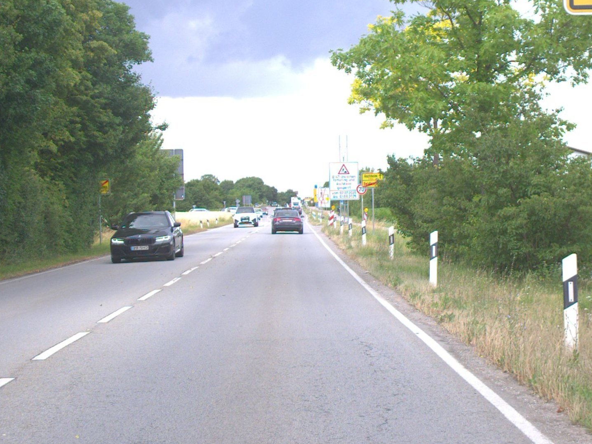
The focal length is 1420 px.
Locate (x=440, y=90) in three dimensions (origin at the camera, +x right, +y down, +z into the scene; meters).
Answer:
(2.85, -2.59, 28.04)

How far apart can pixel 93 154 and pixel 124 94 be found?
9.47 feet

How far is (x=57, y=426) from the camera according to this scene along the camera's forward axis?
9749 mm

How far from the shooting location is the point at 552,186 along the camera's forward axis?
23.6 metres

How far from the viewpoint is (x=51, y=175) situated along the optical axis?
43846 millimetres

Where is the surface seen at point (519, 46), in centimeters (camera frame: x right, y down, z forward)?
(405, -316, 2568)

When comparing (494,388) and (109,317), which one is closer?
(494,388)

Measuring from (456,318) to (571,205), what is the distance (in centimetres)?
614

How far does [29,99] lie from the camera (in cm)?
3449

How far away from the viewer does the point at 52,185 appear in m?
41.9

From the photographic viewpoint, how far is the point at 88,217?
49731 millimetres

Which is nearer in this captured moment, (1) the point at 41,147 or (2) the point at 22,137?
(2) the point at 22,137

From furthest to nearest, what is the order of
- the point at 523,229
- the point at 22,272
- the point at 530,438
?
the point at 22,272 > the point at 523,229 > the point at 530,438

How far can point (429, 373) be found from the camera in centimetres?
1287

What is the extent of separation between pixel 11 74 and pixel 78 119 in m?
8.76

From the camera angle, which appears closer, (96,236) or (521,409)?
(521,409)

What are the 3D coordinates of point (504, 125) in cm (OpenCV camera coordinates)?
(364, -167, 2478)

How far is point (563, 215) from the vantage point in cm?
2278

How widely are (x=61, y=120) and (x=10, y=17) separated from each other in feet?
31.6

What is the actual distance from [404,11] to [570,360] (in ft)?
59.5

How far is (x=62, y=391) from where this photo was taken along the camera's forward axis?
11593 millimetres

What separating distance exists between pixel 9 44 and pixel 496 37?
9593mm

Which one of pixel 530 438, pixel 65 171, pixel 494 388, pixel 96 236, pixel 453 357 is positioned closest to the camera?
pixel 530 438
